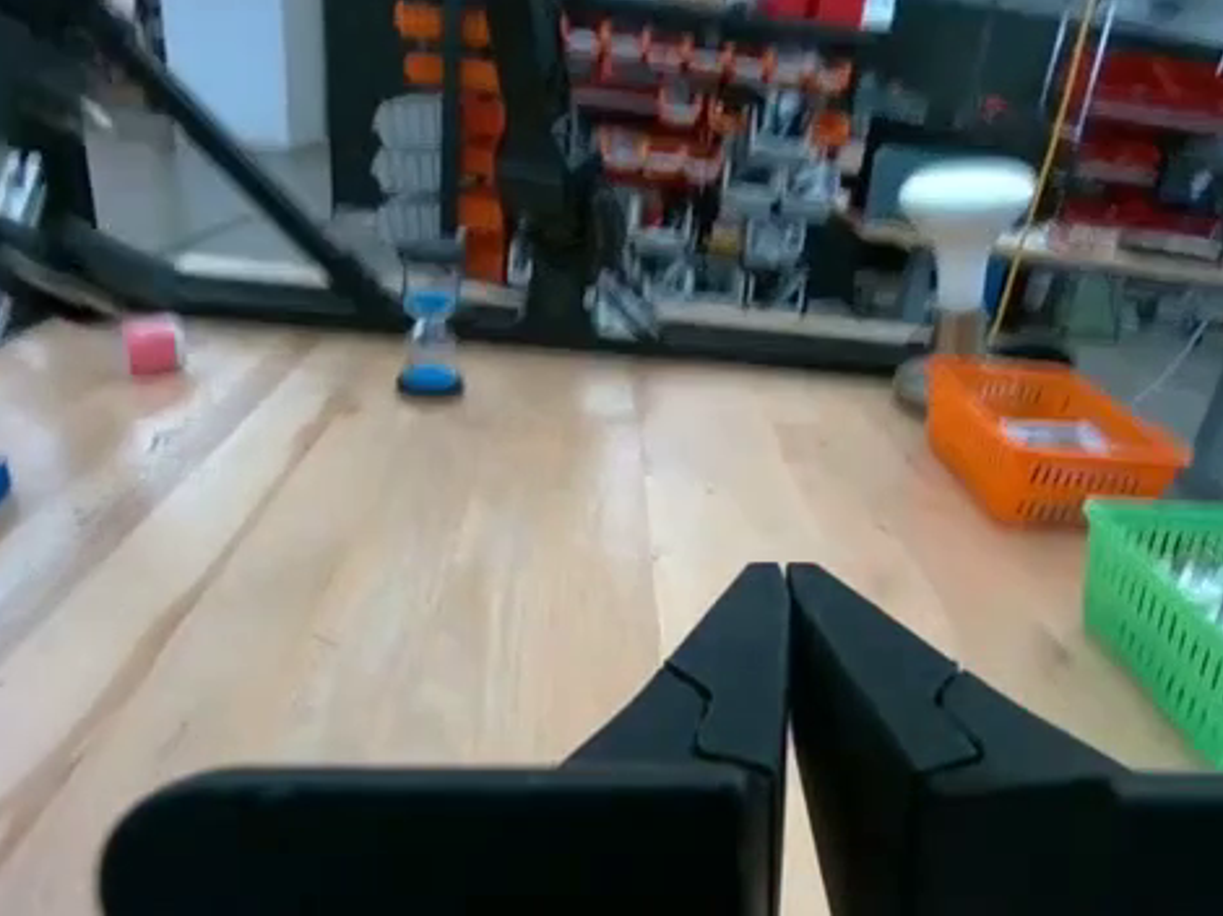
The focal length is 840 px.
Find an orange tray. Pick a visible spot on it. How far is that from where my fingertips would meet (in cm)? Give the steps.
Where the fingertips would meet: pixel (779, 594), depth ≈ 10.9 cm
Orange tray: pixel (1034, 485), depth ≈ 48.1 cm
Ahead = object depth − fingertip depth = 48.1 − 10.9 = 37.2 cm
Right of the fingertips ≈ 18.2 cm
Down from the fingertips ≈ 0.1 cm
Total distance = √(ahead² + right² + down²) = √(37.2² + 18.2² + 0.1²) = 41.4 cm
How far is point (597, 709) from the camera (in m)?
0.31
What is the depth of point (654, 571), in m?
0.41
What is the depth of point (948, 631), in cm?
39.1
